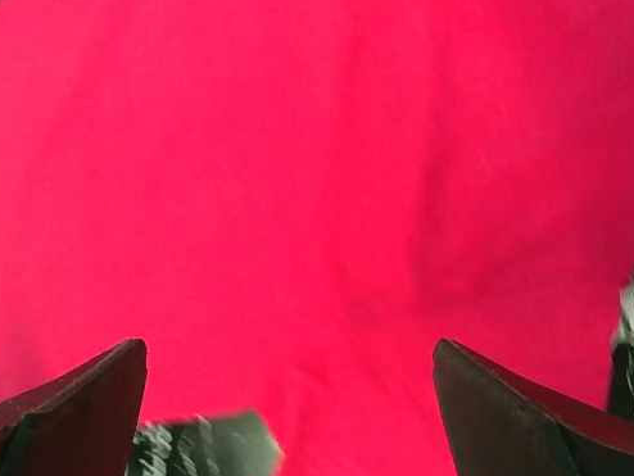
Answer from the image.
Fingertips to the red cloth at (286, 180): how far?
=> 0.171 m
